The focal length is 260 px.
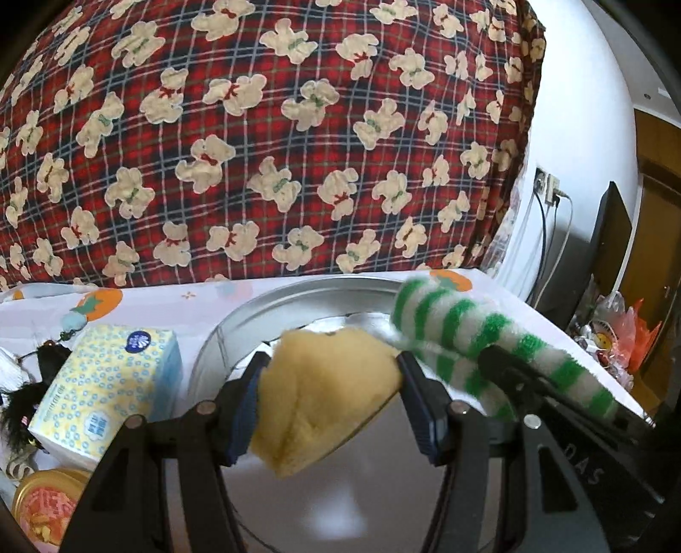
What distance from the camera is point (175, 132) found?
22.6cm

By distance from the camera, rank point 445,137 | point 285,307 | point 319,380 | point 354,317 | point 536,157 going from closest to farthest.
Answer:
point 319,380 → point 285,307 → point 354,317 → point 445,137 → point 536,157

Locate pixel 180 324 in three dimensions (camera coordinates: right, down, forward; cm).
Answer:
(-18.2, 4.0, 27.1)

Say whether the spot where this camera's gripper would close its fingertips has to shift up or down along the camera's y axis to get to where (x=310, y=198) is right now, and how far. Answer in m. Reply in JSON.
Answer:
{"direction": "up", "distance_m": 0.165}

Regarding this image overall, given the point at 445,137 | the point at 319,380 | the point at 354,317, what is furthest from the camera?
the point at 445,137

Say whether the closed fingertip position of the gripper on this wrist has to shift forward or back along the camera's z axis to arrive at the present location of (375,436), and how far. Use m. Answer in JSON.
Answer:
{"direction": "forward", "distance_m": 0.044}

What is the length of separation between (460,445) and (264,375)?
7.8 cm

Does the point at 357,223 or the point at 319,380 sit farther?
the point at 357,223

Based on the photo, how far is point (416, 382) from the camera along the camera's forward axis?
92mm

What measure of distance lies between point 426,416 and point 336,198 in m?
0.34

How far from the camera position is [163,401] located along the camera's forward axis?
14.8 centimetres

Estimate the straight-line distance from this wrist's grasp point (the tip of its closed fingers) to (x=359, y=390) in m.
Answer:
0.04

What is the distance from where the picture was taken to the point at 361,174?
1.143 ft

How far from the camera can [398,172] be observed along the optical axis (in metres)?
0.37

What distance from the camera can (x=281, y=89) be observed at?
0.791 feet

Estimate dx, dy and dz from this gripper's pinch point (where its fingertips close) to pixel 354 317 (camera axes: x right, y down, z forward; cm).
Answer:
(2.4, -0.5, 16.2)

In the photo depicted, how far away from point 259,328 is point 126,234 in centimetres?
24.2

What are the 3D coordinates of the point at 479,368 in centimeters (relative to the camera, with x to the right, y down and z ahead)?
(8.7, 4.6, 13.2)

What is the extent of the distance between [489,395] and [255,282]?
0.34 m

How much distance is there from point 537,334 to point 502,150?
36.8 centimetres

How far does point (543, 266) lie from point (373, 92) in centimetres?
71.4

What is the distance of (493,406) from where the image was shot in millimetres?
125

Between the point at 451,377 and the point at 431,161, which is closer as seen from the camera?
the point at 451,377

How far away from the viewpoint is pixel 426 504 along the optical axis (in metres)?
0.12

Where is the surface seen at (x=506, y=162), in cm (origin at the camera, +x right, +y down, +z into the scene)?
(35.8, -26.6, 40.1)

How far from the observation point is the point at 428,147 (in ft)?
1.18
